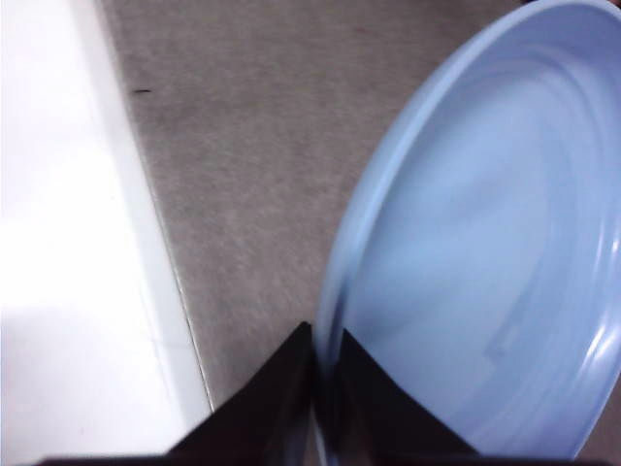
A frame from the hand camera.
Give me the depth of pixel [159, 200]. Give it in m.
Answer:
approx. 0.221 m
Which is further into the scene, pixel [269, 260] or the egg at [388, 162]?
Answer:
not in view
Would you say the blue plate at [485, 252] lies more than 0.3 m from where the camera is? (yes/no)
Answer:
no
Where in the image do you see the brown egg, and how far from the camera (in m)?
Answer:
no brown egg in view
